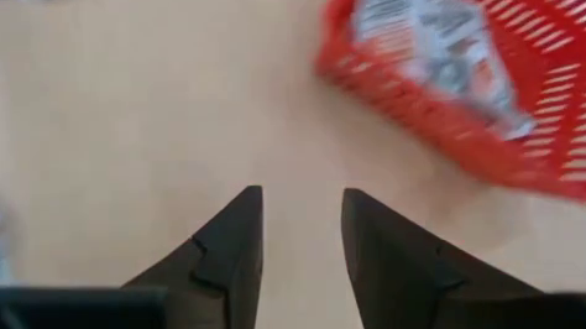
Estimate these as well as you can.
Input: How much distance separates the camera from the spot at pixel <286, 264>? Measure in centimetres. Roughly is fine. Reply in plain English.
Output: The spot at pixel <286, 264> appears at a camera distance of 20 centimeters.
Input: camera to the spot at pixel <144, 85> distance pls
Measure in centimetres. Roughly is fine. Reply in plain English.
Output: The spot at pixel <144, 85> has a depth from the camera of 19 centimeters.
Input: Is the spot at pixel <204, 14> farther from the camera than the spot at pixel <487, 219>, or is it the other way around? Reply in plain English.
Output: Checking the spot at pixel <204, 14> against the spot at pixel <487, 219>, the farther from the camera turns out to be the spot at pixel <487, 219>.
